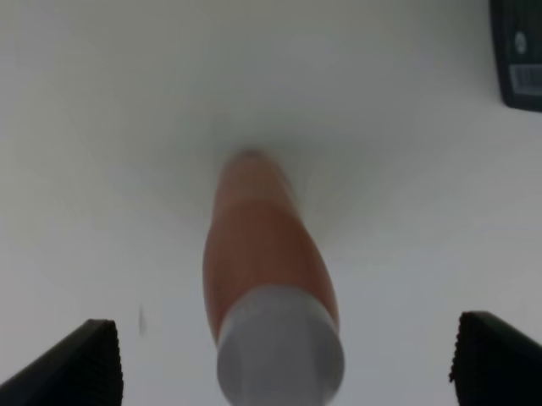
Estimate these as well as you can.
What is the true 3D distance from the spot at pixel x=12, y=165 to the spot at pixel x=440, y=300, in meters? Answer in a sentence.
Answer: Measured in 3D, the distance from the spot at pixel x=12, y=165 to the spot at pixel x=440, y=300 is 0.193 meters.
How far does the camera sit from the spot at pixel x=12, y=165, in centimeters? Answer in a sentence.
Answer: The spot at pixel x=12, y=165 lies at roughly 21.0 centimeters from the camera.
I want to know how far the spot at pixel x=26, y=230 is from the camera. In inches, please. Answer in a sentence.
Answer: From the viewpoint of this photo, the spot at pixel x=26, y=230 is 8.5 inches away.
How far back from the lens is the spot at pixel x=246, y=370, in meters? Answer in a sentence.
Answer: Relative to the camera, the spot at pixel x=246, y=370 sits at a depth of 0.109 meters.
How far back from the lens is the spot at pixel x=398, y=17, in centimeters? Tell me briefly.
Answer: The depth of the spot at pixel x=398, y=17 is 20.9 centimeters.
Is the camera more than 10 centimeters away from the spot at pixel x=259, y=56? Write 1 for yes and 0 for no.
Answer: 1
